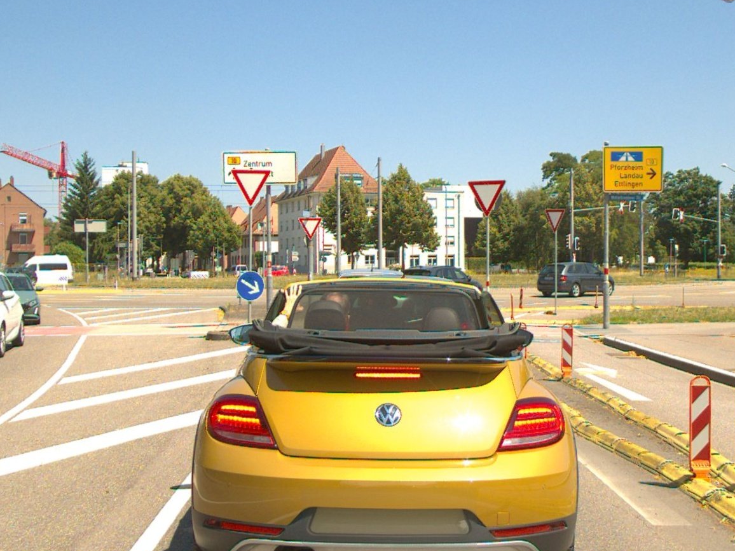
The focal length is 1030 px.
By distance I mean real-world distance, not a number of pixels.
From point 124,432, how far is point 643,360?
34.8 ft

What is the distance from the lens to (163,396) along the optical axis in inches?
482

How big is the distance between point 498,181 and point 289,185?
20.8 feet

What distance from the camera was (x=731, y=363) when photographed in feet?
50.6

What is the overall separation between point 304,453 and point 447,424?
0.62m

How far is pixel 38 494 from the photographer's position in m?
6.99

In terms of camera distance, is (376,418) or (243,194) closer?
(376,418)

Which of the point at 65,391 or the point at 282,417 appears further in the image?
the point at 65,391

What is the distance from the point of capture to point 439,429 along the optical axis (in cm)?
434

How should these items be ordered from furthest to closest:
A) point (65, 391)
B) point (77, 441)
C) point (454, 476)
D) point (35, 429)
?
point (65, 391) > point (35, 429) > point (77, 441) > point (454, 476)

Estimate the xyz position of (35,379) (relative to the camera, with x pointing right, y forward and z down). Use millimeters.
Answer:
(-4732, 14828, 1419)

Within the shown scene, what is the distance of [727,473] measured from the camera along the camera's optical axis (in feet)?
24.4

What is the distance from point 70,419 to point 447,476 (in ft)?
23.8

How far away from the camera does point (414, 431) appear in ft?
14.3

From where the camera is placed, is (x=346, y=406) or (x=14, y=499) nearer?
(x=346, y=406)

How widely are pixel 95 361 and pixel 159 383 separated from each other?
13.6 feet

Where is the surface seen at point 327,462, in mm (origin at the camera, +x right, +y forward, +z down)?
(-167, 4310, 746)

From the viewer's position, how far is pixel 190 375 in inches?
581

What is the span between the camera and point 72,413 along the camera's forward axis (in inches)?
437

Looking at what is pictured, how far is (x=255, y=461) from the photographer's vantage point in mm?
4317

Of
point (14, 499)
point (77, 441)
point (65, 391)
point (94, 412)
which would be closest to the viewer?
point (14, 499)

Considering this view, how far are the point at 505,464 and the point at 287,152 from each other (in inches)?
856

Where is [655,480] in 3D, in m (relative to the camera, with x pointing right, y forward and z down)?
(2.12, 7.51, 1.44)
